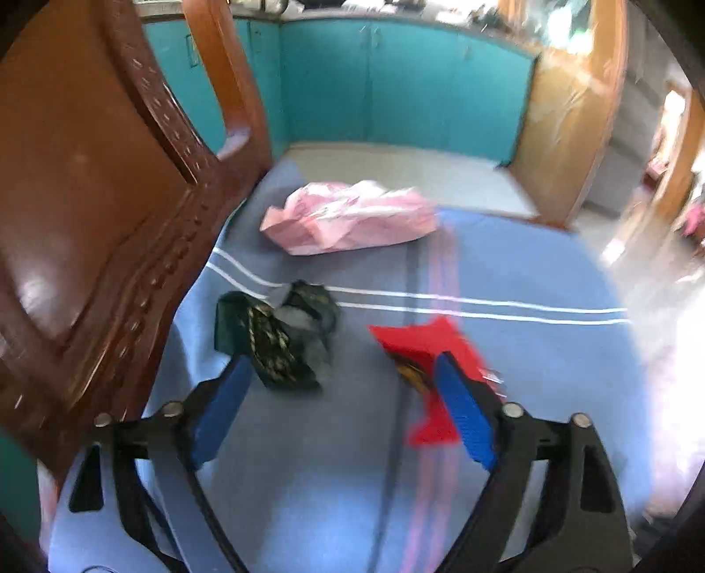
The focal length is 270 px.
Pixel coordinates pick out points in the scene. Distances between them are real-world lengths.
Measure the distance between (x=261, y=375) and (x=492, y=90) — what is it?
1521mm

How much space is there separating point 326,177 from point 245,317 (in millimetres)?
1115

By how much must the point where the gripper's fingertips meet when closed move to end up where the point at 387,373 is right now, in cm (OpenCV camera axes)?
(2.7, 1.7, 1.9)

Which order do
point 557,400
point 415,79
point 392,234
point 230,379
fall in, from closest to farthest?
point 230,379, point 557,400, point 392,234, point 415,79

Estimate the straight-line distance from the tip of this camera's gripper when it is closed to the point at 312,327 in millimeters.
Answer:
20

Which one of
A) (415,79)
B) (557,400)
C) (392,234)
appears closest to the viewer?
(557,400)

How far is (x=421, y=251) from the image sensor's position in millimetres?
210

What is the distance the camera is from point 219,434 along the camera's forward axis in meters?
0.07

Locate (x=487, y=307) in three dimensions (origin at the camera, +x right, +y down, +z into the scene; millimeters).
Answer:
(106, 17, 174)

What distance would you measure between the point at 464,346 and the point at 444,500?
0.297 ft

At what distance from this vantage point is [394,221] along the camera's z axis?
0.19 meters

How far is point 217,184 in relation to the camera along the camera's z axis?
16.3cm

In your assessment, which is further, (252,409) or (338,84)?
(338,84)

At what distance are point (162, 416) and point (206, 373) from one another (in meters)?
0.09

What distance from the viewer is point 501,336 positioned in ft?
0.52

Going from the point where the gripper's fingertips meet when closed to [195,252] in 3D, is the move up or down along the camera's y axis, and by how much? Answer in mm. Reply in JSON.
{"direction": "up", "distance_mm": 53}

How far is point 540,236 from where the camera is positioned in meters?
0.21

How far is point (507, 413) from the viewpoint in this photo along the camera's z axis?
0.07m

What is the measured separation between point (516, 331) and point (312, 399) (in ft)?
0.47

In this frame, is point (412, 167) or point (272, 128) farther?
point (412, 167)

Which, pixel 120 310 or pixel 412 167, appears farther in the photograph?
pixel 412 167

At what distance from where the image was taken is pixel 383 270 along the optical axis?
7.85 inches

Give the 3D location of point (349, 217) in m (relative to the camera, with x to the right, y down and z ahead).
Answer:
(0.006, -0.047, 0.185)

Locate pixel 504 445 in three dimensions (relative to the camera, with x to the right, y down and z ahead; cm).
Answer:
(4.5, 4.5, 5.4)

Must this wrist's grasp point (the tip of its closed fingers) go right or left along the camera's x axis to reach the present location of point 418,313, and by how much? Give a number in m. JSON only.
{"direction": "right", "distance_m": 0.052}

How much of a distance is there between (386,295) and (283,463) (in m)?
0.13

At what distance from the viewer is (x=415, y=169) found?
119.8cm
